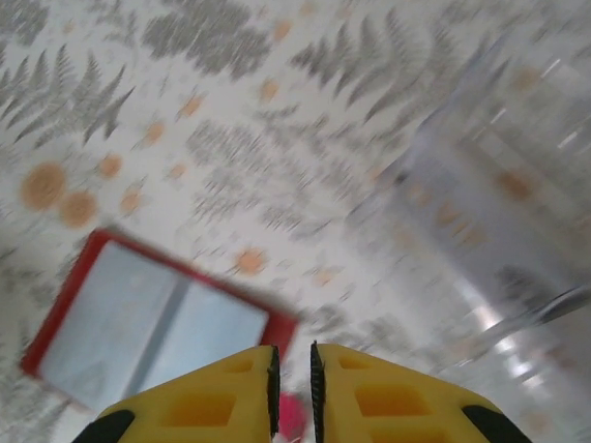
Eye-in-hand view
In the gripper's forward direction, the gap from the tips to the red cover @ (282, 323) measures 12.3 cm.
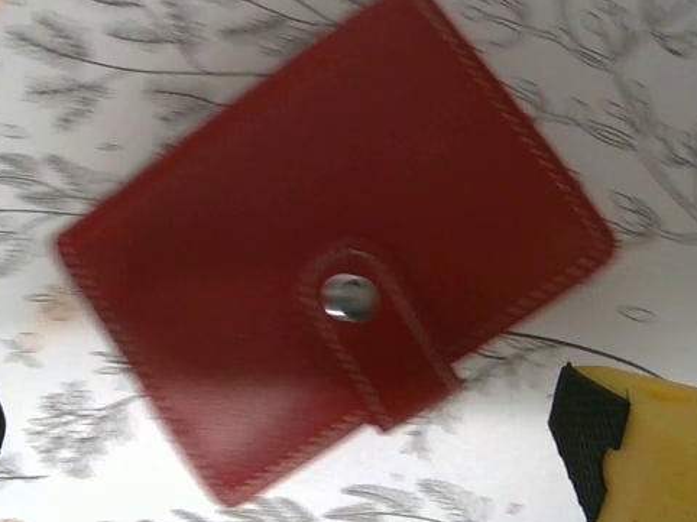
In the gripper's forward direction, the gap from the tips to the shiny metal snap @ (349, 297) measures 2.8 cm.
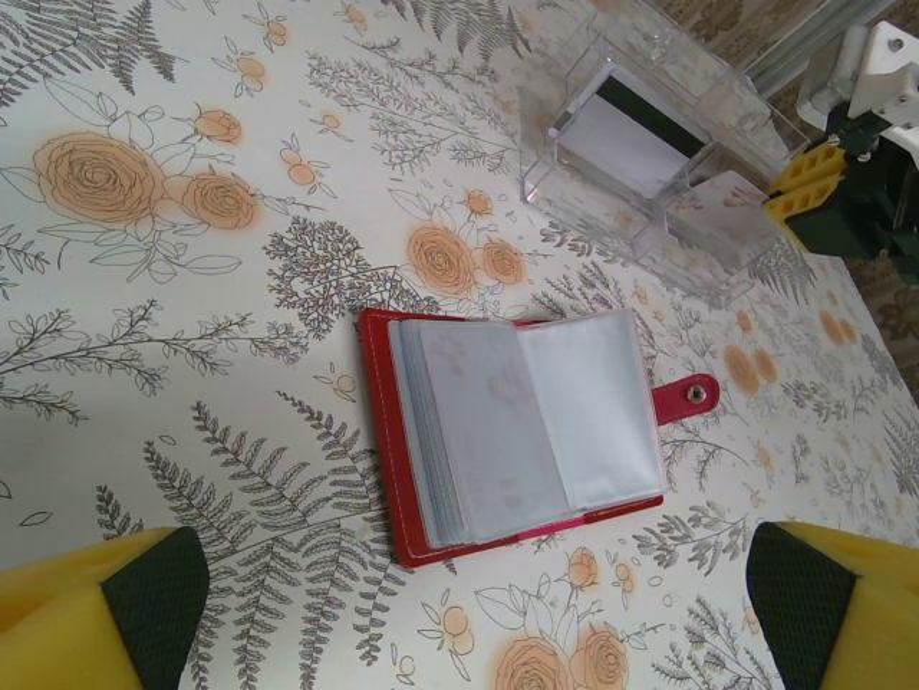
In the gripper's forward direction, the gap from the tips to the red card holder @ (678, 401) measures 19.6 cm.
